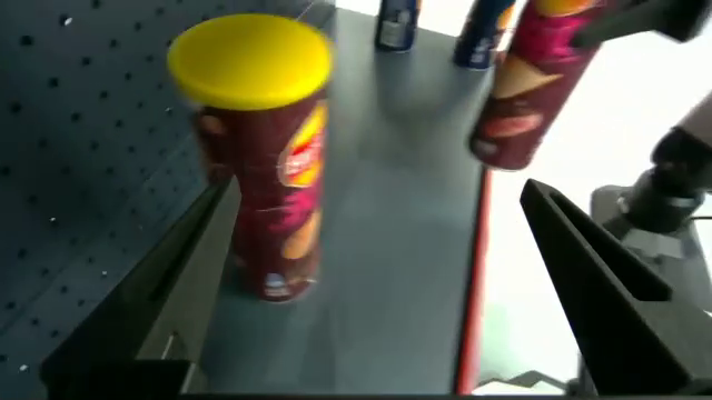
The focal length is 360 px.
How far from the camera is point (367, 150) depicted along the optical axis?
0.425 metres

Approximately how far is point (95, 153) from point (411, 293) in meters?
0.259

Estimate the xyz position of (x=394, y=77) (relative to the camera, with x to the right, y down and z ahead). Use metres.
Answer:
(0.057, -0.188, 0.531)

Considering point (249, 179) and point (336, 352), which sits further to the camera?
point (336, 352)

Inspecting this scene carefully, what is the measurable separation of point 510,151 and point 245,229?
0.248m

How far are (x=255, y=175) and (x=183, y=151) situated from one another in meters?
0.171

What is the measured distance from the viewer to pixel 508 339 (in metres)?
0.327

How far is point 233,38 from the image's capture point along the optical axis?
6.78 inches

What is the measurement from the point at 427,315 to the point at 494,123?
181 mm

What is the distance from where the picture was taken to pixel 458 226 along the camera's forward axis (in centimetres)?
36.2

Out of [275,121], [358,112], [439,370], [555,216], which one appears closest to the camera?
[555,216]

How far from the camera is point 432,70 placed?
0.548 meters

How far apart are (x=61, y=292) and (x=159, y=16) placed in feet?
0.682

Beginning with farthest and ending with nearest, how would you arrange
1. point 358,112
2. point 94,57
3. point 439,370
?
point 358,112 > point 439,370 > point 94,57

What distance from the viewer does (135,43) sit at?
248mm

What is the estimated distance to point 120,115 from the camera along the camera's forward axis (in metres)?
0.253

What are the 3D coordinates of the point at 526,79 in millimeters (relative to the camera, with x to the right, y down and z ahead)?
(137, -101, 291)

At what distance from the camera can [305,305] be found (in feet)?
0.996

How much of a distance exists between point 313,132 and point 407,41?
17.44 inches

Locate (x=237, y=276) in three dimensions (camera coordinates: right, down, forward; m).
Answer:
(-0.103, 0.061, 0.318)

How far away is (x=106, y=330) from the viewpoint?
0.229 ft
